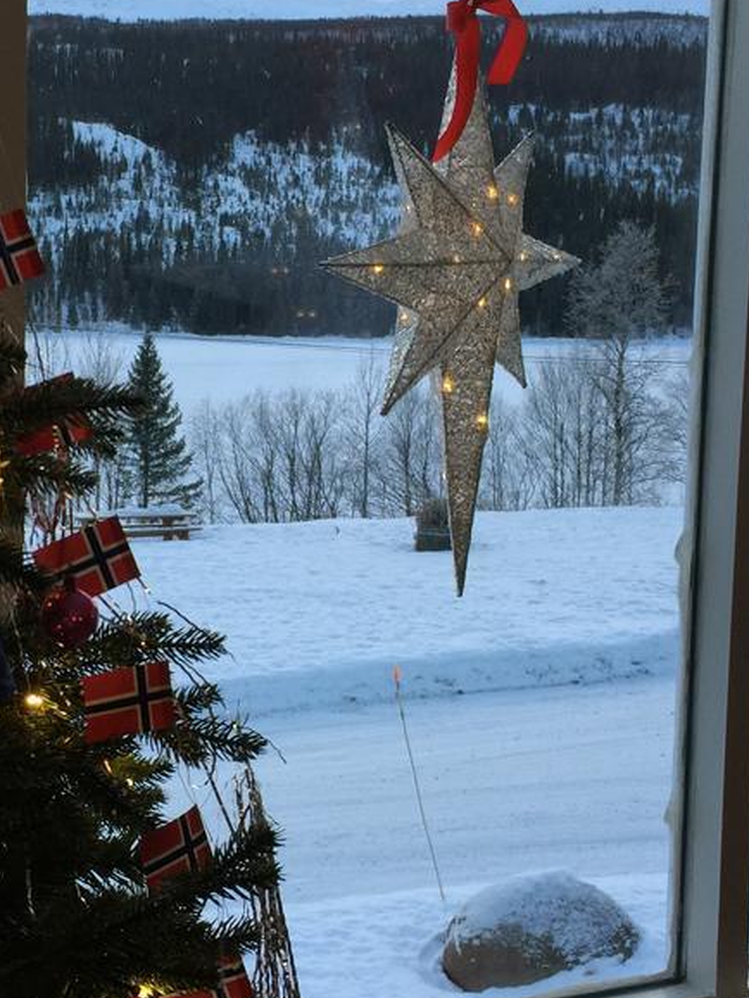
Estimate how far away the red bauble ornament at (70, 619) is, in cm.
111.8
